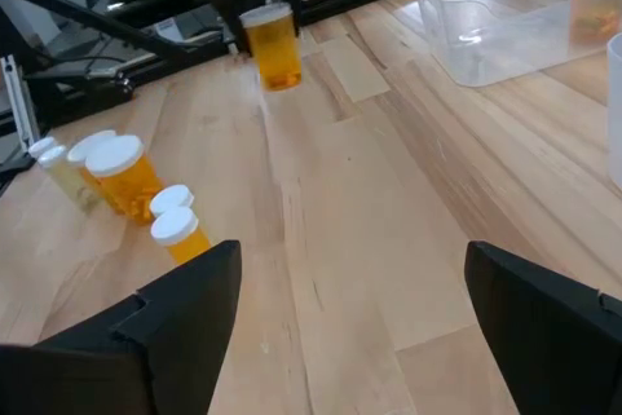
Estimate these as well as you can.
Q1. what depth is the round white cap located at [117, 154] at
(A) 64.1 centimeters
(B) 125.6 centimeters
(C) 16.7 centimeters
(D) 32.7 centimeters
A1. D

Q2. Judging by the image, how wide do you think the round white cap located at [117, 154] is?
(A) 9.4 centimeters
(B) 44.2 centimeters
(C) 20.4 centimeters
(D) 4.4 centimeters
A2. D

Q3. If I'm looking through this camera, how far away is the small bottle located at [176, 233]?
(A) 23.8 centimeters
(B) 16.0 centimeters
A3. A

